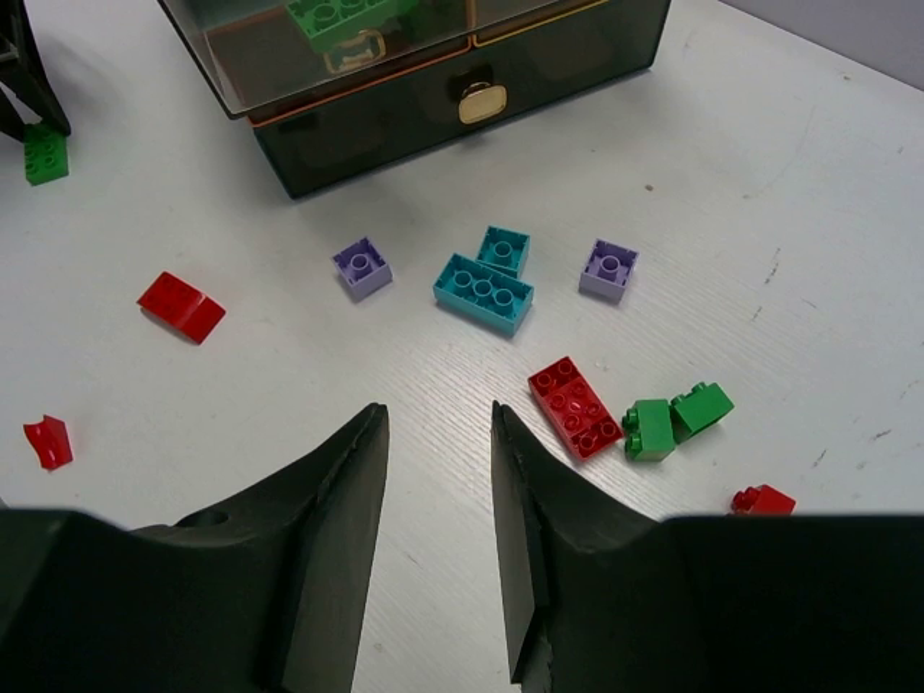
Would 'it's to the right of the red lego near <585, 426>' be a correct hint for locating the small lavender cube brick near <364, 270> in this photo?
No.
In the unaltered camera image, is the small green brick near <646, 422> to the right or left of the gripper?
Right.
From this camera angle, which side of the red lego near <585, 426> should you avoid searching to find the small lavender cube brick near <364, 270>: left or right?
Right.
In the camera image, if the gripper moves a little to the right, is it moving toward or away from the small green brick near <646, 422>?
Toward.
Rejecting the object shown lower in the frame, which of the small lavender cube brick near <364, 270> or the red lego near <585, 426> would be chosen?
The small lavender cube brick.
